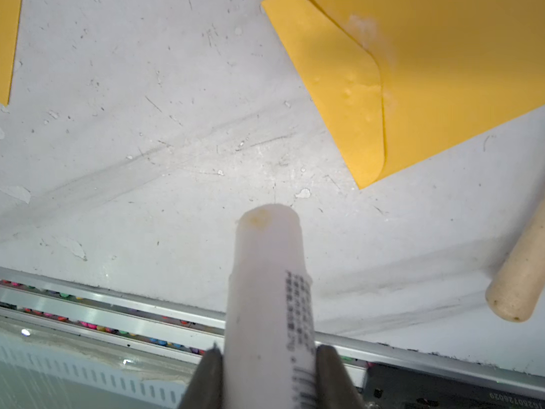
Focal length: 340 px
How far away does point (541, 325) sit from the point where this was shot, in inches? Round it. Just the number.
9

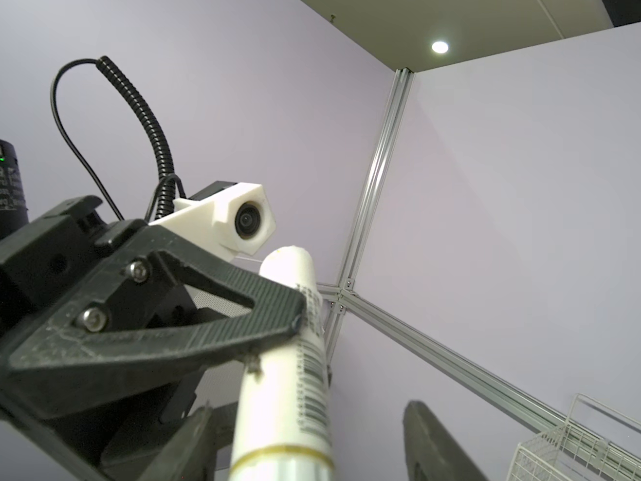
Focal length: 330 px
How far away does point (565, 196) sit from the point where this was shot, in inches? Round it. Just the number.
20

